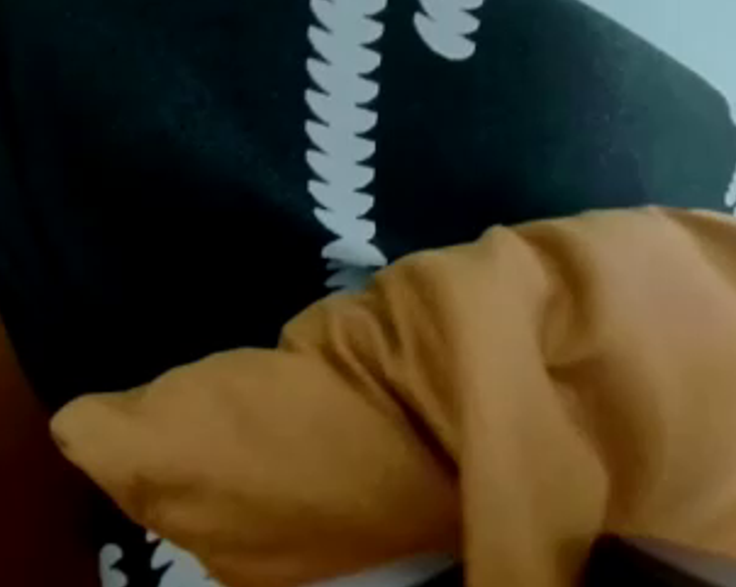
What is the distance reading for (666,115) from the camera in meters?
0.348

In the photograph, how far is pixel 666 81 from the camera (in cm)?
33.3

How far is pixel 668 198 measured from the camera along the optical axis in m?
0.402

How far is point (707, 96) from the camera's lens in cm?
36.5
